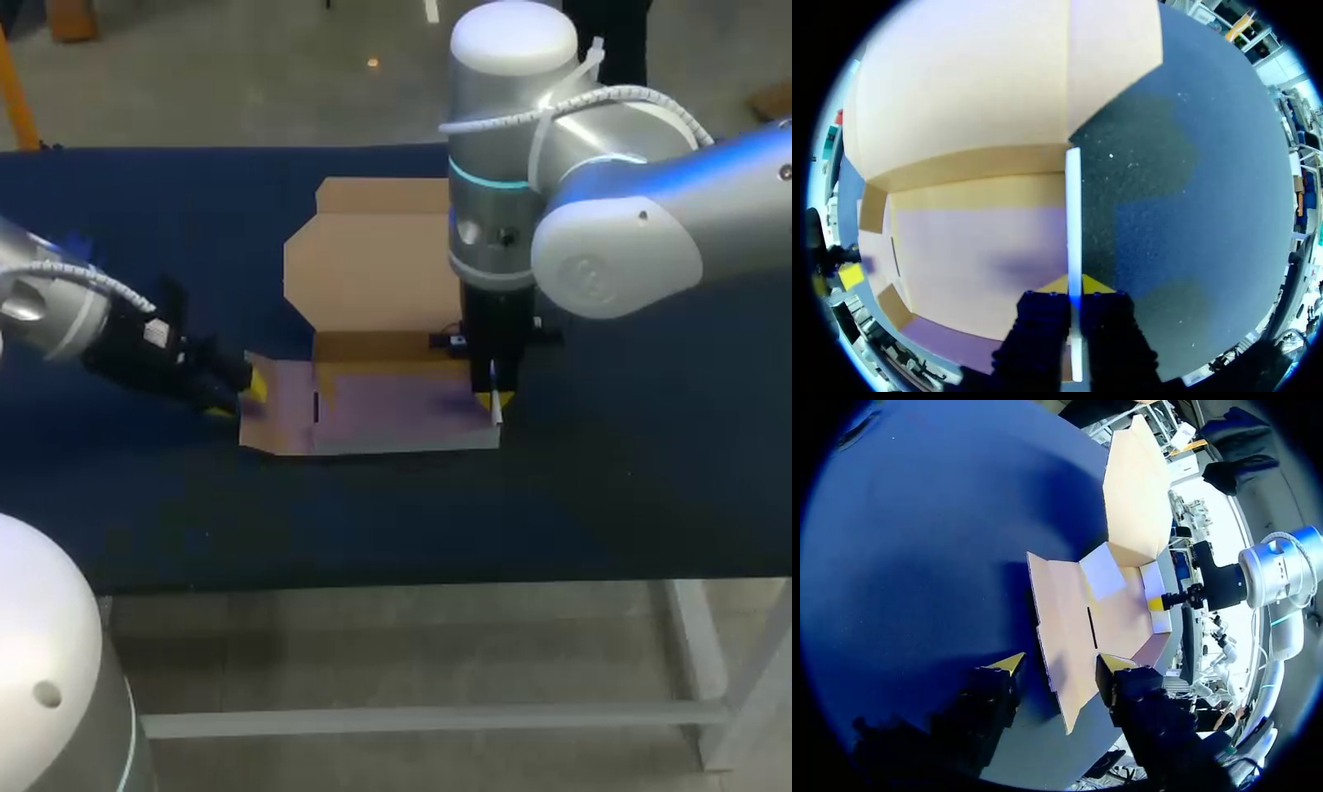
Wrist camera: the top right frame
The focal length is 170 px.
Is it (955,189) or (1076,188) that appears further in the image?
(955,189)

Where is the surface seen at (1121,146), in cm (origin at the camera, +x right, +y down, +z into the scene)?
(3.3, -4.3, 10.8)

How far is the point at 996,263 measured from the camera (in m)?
0.106

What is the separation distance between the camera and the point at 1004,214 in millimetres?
105

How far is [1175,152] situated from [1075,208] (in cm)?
9.5

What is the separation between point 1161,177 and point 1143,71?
0.332 ft

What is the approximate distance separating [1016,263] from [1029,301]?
4.2 cm

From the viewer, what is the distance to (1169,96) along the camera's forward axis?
108mm

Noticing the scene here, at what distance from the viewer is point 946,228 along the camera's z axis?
104 millimetres

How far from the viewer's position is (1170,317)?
11.4 cm

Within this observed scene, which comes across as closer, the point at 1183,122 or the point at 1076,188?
the point at 1076,188

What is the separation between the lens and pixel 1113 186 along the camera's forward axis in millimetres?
109

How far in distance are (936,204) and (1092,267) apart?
12.8 cm

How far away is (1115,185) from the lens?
0.109 metres

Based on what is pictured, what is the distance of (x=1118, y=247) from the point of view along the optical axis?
0.361 ft

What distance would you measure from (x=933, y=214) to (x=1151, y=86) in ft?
0.686

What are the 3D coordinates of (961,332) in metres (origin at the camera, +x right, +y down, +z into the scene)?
(-0.108, 0.119, 0.105)

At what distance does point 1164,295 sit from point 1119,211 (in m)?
0.081

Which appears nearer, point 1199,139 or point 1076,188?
point 1076,188

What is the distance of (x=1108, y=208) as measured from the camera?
0.109 meters

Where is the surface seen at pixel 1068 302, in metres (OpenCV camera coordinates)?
(-0.002, 0.044, 0.072)
